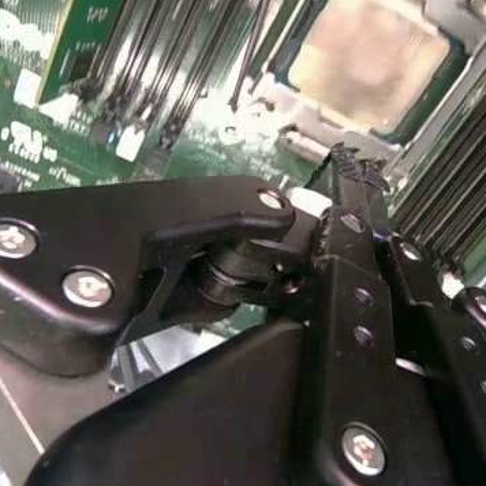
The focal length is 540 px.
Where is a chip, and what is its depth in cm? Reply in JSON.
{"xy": [370, 56], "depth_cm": 17.7}
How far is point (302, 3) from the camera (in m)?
0.17
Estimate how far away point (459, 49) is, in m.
0.18
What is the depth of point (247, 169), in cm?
20.7
